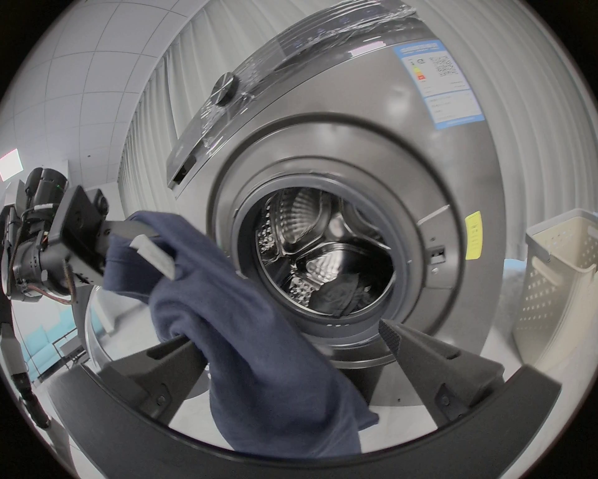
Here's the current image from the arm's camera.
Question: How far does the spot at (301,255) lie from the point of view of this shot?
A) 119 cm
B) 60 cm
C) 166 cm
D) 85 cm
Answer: B)

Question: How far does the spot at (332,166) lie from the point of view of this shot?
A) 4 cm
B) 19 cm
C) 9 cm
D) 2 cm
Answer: B)

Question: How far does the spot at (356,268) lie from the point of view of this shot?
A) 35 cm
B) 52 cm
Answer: B)

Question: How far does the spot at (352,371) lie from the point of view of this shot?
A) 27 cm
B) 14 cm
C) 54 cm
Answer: A)

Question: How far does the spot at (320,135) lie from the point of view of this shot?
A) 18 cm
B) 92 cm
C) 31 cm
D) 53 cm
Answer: A)

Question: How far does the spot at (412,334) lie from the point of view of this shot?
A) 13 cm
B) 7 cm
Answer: B)

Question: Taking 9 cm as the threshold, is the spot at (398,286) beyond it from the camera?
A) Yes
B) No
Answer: A)

